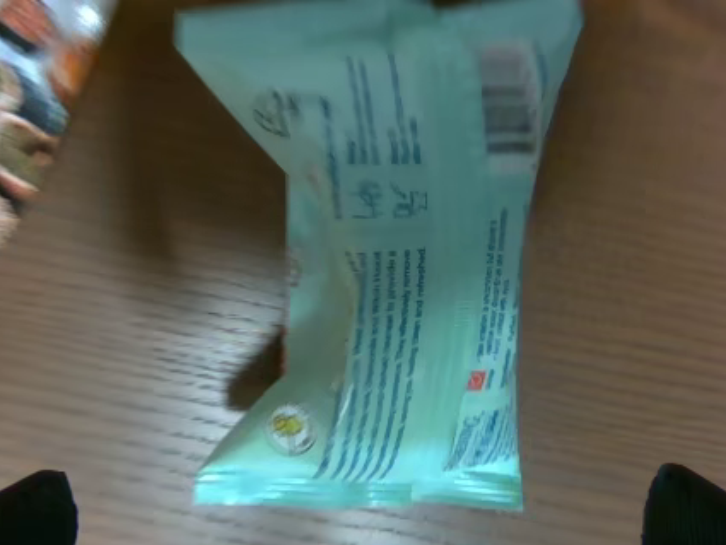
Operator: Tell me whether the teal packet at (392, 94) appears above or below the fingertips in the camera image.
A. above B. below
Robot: A.
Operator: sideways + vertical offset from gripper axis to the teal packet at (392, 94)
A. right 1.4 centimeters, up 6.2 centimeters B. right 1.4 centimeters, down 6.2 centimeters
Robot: A.
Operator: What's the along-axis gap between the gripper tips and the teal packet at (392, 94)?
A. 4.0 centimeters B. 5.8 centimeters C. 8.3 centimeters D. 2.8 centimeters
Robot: A.
